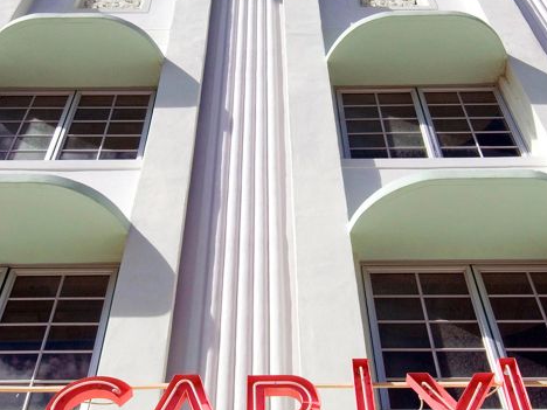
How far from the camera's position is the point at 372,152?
9.79 meters

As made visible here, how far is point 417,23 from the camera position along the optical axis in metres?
10.3

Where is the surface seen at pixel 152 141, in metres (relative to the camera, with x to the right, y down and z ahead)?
(-1.39, -0.72, 8.90)

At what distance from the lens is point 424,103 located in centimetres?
1061

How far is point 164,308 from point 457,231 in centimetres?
304

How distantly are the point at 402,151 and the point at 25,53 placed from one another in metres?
5.24

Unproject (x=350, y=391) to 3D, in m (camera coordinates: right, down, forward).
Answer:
(0.60, 1.47, 6.22)

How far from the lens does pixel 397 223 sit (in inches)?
304

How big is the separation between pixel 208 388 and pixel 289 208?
95.2 inches

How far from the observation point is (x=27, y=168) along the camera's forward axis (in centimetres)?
913

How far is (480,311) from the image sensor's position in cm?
757

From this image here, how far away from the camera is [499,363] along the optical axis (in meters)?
5.55

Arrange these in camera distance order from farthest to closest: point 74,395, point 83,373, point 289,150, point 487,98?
1. point 487,98
2. point 289,150
3. point 83,373
4. point 74,395

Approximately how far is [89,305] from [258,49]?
190 inches

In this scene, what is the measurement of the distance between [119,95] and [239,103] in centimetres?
201

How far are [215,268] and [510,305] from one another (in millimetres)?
2921

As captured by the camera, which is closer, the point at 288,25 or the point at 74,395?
the point at 74,395

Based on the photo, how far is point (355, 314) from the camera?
6.89 m

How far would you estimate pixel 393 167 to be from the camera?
29.6 feet

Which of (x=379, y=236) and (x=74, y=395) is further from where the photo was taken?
(x=379, y=236)

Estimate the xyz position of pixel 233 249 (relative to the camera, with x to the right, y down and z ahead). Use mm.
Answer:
(-398, 434, 7697)

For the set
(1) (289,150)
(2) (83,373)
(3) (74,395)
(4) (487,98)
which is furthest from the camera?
(4) (487,98)

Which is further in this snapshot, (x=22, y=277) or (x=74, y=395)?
(x=22, y=277)
